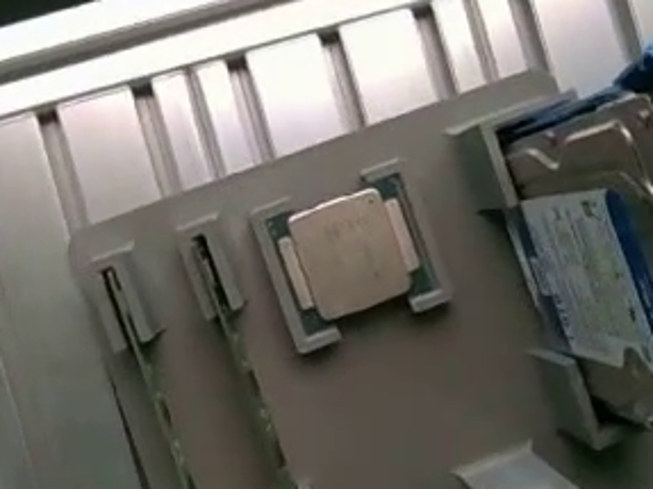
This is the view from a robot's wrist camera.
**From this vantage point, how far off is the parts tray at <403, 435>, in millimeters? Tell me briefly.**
361 millimeters.

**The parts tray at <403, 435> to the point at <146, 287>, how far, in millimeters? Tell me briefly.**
I'd say 118 millimeters.

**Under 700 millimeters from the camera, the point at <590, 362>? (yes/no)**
Yes

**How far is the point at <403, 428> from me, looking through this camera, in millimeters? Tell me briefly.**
361 millimeters or so.

